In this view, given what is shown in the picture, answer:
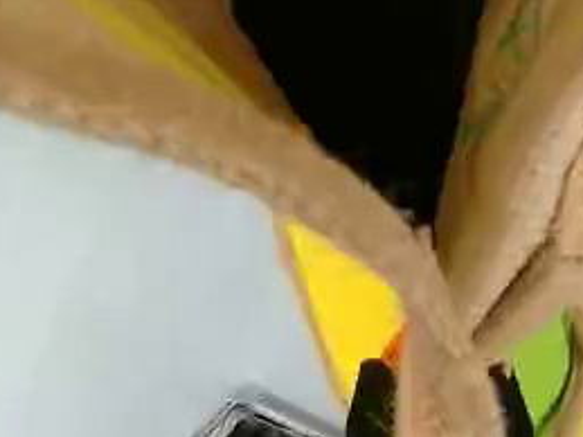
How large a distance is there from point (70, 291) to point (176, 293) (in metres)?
0.237

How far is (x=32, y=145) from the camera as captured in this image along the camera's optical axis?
53.75 inches

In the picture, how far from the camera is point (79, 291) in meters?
1.360

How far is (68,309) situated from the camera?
136.9cm

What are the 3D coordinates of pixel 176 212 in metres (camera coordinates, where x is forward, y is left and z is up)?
(1.295, 0.239, 0.008)

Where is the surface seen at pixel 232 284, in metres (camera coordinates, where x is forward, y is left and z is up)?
(1.272, 0.122, -0.151)

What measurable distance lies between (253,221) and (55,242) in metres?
0.444

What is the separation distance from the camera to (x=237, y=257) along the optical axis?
49.84 inches

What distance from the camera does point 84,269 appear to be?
4.444ft

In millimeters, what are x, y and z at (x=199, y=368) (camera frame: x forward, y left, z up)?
(1301, 200, -343)

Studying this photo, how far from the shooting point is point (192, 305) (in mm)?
1297

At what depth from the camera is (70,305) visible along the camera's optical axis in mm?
1367

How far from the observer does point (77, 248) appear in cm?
135.6

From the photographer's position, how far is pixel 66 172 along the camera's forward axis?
1.353 metres
